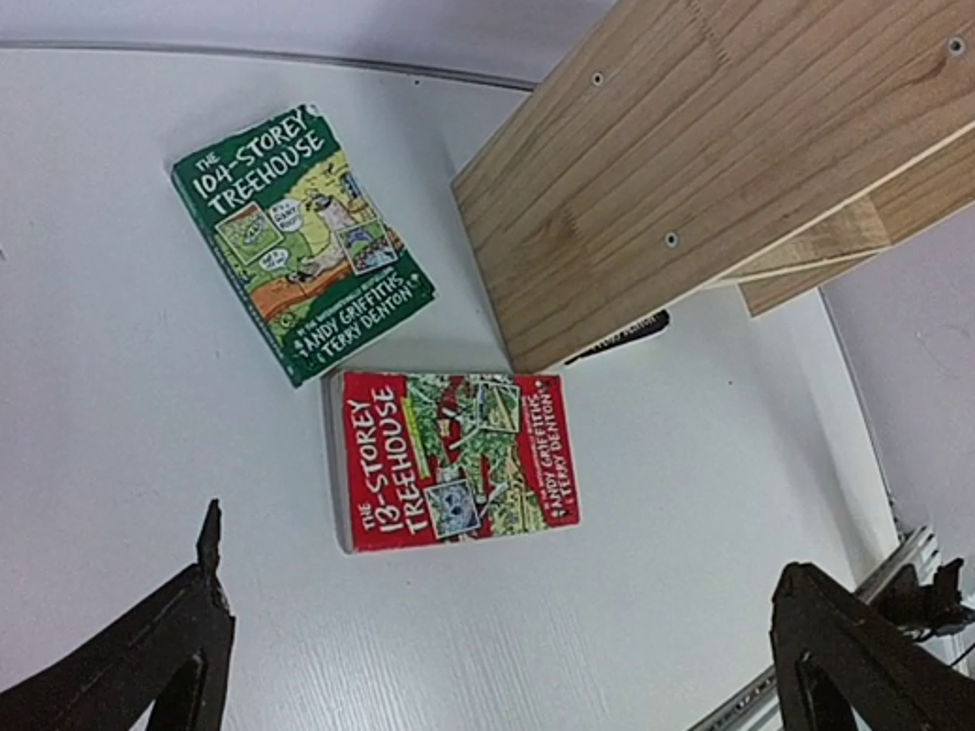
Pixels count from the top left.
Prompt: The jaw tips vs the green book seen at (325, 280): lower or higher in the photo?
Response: Lower.

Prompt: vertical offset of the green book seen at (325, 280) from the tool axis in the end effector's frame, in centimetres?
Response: Down: 11.2 centimetres.

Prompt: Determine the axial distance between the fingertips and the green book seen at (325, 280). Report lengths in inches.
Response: 14.2 inches.

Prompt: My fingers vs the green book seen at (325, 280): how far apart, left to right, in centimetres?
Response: Left: 13.6 centimetres.

